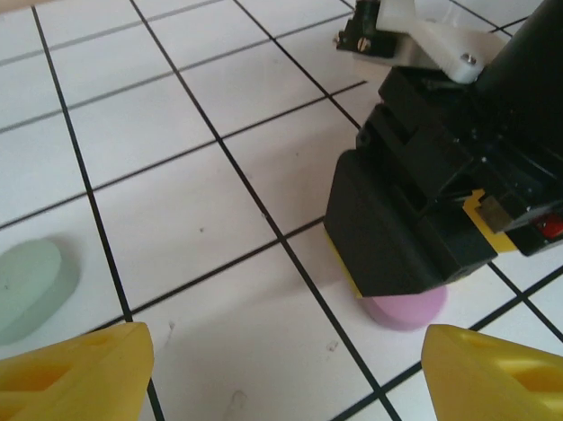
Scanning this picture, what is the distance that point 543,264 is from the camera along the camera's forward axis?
20.9 cm

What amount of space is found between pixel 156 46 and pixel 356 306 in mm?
308

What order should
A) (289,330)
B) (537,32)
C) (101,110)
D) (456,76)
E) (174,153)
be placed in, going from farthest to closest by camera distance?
(101,110) > (174,153) > (289,330) > (456,76) > (537,32)

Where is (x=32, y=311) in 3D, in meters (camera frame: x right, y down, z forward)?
(-0.130, 0.053, 0.184)

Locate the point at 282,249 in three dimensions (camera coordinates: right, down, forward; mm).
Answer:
(1, 24, 220)

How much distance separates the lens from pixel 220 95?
0.994 ft

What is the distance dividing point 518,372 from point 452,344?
0.040ft

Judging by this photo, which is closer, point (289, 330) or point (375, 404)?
point (375, 404)

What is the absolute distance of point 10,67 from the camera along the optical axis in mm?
334

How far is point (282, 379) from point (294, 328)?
27 millimetres

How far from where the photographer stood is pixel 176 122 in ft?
0.94

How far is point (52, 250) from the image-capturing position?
0.645 feet

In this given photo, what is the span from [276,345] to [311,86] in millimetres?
215

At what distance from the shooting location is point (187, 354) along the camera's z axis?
7.38 inches

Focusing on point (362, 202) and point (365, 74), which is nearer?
point (362, 202)

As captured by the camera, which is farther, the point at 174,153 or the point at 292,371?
the point at 174,153

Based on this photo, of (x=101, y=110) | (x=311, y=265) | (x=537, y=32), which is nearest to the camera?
(x=537, y=32)

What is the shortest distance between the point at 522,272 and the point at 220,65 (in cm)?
28.5

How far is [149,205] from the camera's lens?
0.793 feet

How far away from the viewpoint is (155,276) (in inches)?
8.38

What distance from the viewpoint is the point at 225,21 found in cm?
36.7

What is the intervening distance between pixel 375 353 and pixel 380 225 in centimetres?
9.3

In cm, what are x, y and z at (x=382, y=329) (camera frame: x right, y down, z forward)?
(5.5, 6.5, 19.1)
